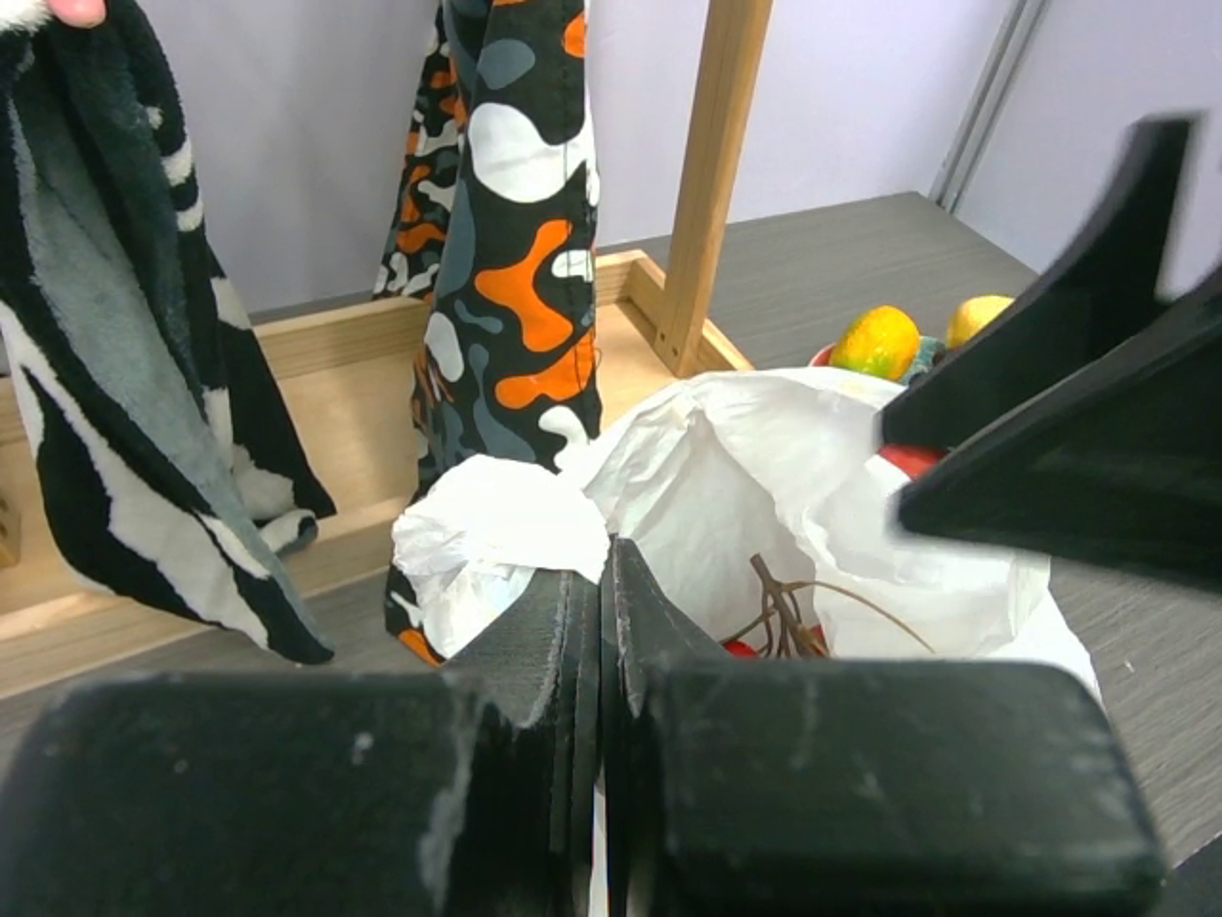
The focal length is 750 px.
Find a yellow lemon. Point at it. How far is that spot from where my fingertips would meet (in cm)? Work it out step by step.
Where the fingertips would meet: at (595, 554), depth ≈ 14.9 cm
Yellow lemon: at (881, 344), depth ≈ 61.3 cm
Ahead = object depth − fingertip depth = 61.3 − 14.9 = 46.4 cm
Right of the fingertips ≈ 22.4 cm
Down from the fingertips ≈ -11.5 cm
Distance = √(ahead² + right² + down²) = √(46.4² + 22.4² + (-11.5)²) = 52.8 cm
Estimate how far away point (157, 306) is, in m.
0.259
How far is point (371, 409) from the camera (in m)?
0.602
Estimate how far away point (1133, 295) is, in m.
0.205
